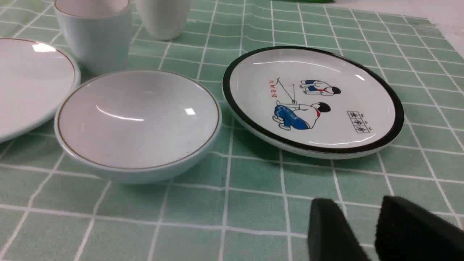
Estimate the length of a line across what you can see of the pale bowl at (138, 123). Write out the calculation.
Real span ≈ 13.7 cm
Edge pixels: (54, 127), (221, 127)
Span in pixels = 221 − 54 = 167 px
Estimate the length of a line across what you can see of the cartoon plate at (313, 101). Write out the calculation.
Real span ≈ 19.9 cm
Edge pixels: (224, 75), (400, 130)
Span in pixels = √((400 − 224)² + (130 − 75)²) = 184 px
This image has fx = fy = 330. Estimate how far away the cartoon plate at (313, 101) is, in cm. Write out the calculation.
Distance from the camera = focal length × real span ÷ span in pixels = 330 × 19.9 ÷ 184 = 35.7 cm
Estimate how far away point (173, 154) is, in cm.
28.7
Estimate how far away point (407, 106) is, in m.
0.431
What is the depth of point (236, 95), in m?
0.367
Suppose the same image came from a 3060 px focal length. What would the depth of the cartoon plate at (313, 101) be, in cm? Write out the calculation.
Distance from the camera = focal length × real span ÷ span in pixels = 3060 × 19.9 ÷ 184 = 330.9 cm
